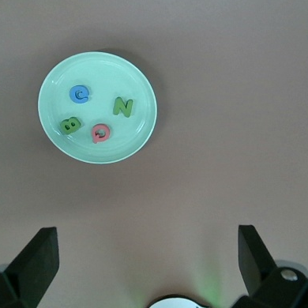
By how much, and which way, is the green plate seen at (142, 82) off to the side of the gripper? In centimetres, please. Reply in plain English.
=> 3.0cm to the left to line up with the green plate seen at (142, 82).
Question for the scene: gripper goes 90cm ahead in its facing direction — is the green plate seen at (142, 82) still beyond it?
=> Nope.
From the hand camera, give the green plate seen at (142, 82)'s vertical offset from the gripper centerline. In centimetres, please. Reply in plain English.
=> Jog 8.1cm up.
